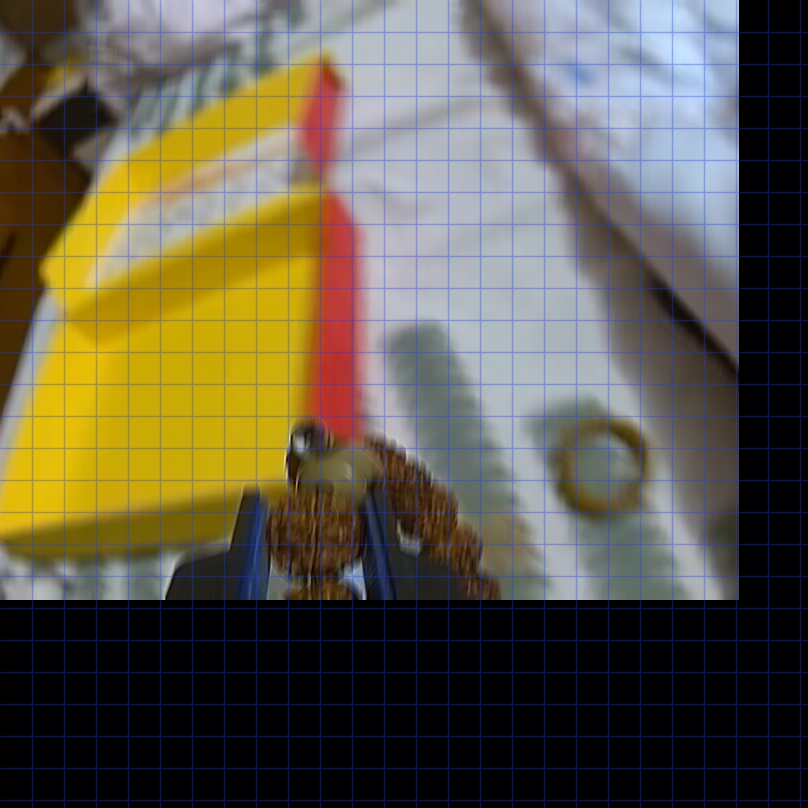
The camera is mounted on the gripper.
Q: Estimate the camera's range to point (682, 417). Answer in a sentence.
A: The depth is 29.8 cm.
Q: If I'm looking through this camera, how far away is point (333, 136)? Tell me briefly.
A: Roughly 55.7 cm.
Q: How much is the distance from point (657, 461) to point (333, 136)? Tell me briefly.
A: Roughly 41.2 cm.
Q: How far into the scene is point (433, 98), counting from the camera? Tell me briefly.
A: 56.2 cm.
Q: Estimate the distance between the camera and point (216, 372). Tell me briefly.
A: Roughly 47.5 cm.
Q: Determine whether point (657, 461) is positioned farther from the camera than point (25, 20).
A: No.
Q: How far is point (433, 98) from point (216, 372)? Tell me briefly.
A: Estimated: 33.6 cm.
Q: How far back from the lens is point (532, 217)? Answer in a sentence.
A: It's roughly 42.6 cm from the lens.
